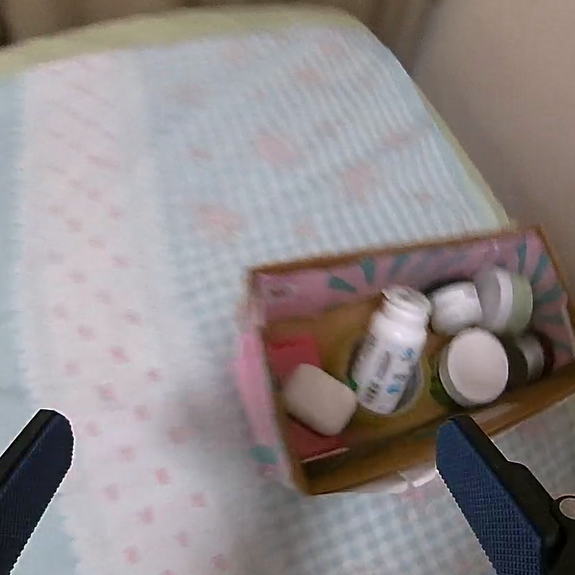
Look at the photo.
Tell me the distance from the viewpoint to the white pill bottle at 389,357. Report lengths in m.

about 0.325 meters

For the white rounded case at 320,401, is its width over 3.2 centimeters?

yes

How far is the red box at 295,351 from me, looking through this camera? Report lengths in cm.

about 34.8 centimeters

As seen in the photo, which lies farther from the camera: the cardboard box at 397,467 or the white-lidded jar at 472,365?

the white-lidded jar

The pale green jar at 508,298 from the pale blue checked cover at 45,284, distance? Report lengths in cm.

about 45.3 centimeters

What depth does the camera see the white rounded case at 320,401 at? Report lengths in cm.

about 31.8 centimeters

